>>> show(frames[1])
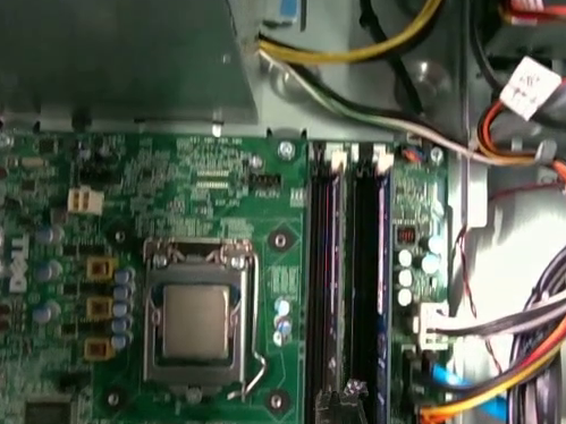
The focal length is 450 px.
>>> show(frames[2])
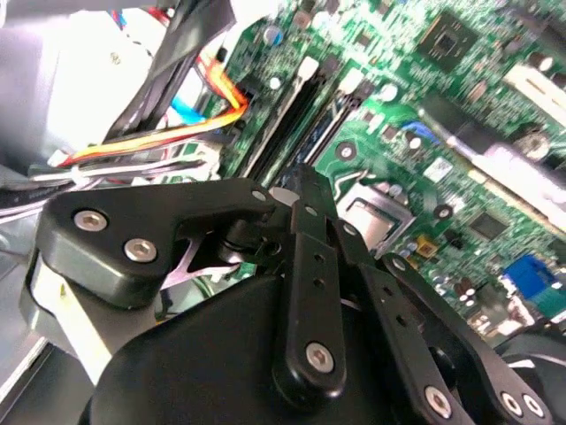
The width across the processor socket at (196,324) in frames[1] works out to 0.03 meters.
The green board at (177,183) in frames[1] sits 0.21 meters from the camera.
